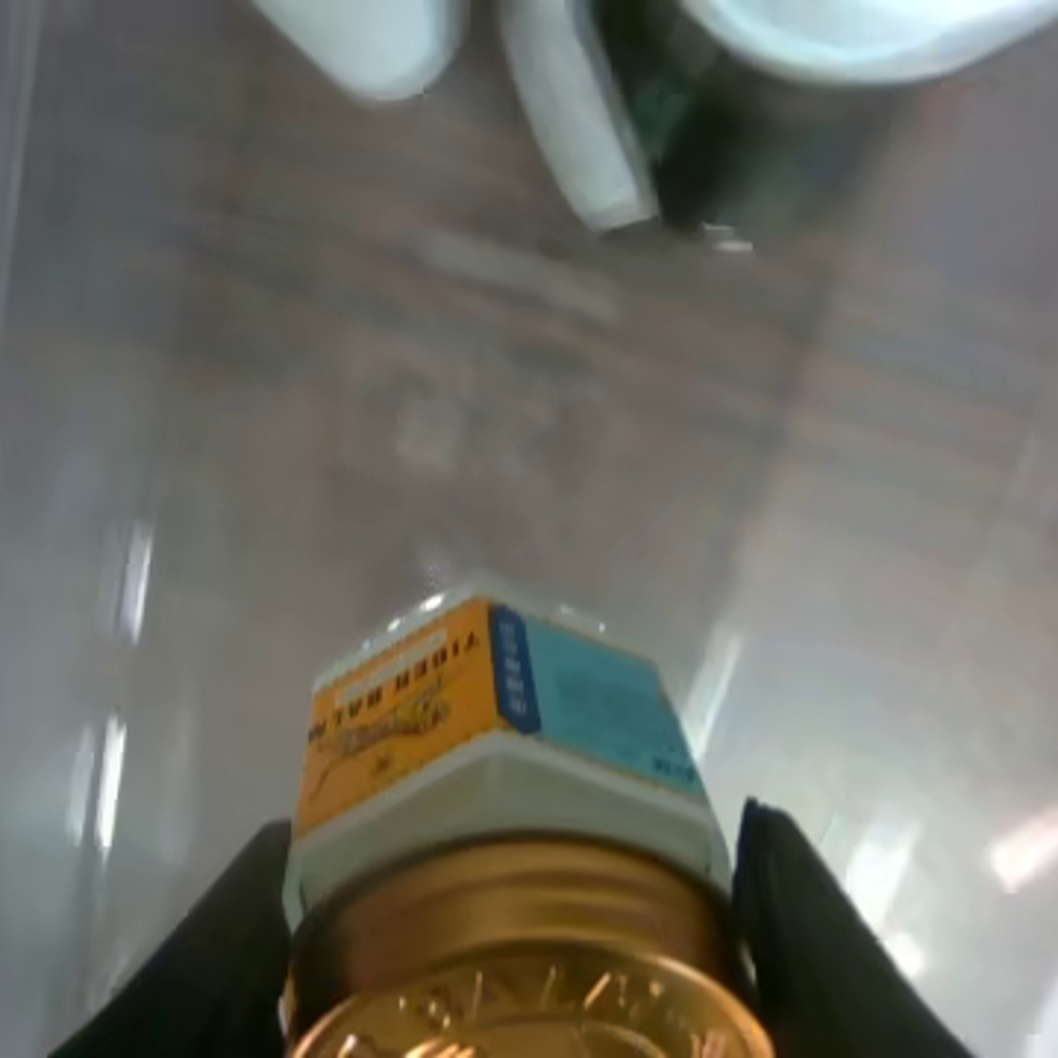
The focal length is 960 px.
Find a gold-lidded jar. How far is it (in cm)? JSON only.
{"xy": [518, 944], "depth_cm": 6.7}
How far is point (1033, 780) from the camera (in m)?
0.20
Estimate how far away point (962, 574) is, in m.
0.19
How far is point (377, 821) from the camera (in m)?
0.08
